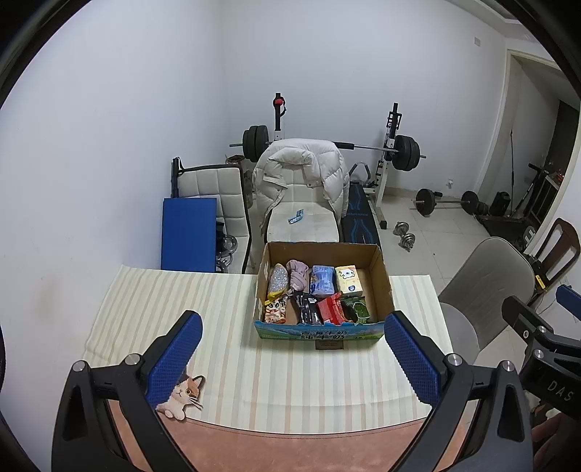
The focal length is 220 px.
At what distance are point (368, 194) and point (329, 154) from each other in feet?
3.364

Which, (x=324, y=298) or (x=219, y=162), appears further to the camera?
(x=219, y=162)

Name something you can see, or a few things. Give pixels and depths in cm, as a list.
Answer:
- yellow tissue pack (349, 279): 61.4 cm
- striped cloth (291, 370): 49.0 cm
- red pack (330, 312): 55.7 cm
- cat-print pack (275, 308): 56.8 cm
- open cardboard box (382, 270): 58.2 cm
- cat sticker (183, 394): 42.7 cm

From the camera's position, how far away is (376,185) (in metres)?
2.068

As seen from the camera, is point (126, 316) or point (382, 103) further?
point (382, 103)

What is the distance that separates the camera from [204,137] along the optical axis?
4.431 feet

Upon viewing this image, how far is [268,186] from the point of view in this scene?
1.389 metres

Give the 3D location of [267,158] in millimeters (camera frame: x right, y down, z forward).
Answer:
(-149, -535, 1281)

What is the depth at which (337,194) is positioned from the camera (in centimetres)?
137.1

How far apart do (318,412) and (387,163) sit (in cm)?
193.8

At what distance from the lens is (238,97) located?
1.619 m

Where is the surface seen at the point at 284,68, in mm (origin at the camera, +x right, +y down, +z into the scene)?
(-66, -1503, 1439)

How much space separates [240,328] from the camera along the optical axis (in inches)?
22.52

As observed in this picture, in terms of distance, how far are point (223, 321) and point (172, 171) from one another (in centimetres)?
88.8

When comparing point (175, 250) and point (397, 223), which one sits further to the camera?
point (397, 223)

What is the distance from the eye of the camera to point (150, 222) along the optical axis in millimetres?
900

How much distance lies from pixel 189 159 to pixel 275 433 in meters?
1.411

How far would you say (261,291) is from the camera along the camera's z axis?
1.903 ft
